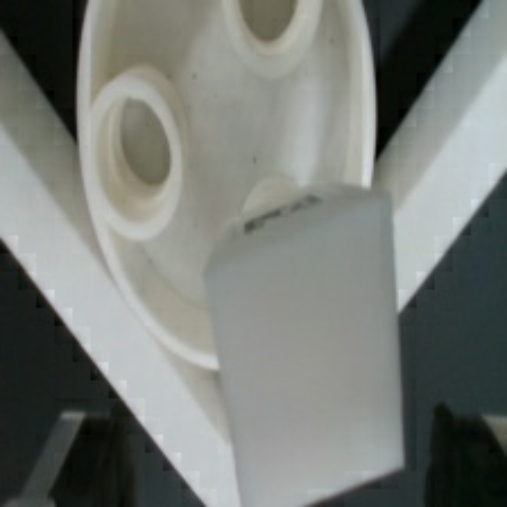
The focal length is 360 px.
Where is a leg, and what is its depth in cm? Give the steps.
Location: (306, 340)
Endpoints: (217, 352), (396, 341)
Size in pixels = sqrt((396 - 217)^2 + (352 - 341)^2) = 179 px
True size: about 3.6 cm
Depth = focal length * true size / size in pixels = 360 * 3.6 / 179 = 7.2 cm
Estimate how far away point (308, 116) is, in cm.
14.5
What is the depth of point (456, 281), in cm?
17.5
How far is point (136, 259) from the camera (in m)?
0.145
